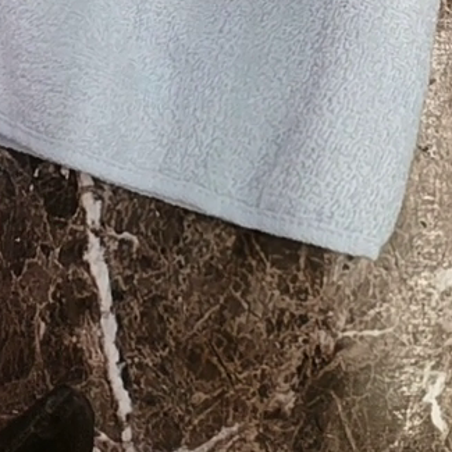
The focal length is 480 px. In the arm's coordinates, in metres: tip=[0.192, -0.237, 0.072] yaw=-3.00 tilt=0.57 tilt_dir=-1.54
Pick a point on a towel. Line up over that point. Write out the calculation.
Towel: at (184, 14)
Spot straight below the gripper: (273, 349)
Offset right in the picture ~ -0.028 m
Offset up in the picture ~ 0.110 m
Picture right, in the arm's axes = (cos(yaw), sin(yaw)) = (cos(-3.00), sin(-3.00)) = (-0.990, -0.141)
Picture up, in the arm's axes = (-sin(yaw), cos(yaw)) = (0.141, -0.990)
Move = offset right * picture right + offset up * picture up = -0.028 * (-0.990, -0.141) + 0.110 * (0.141, -0.990) = (0.043, -0.105) m
New position = tip + move = (0.192, -0.237) + (0.043, -0.105) = (0.235, -0.342) m
Length of the move = sqrt(0.043**2 + (-0.105)**2) = 0.113 m
Lined up before the move (within 0.02 m)? 0.113 >= 0.02, so no
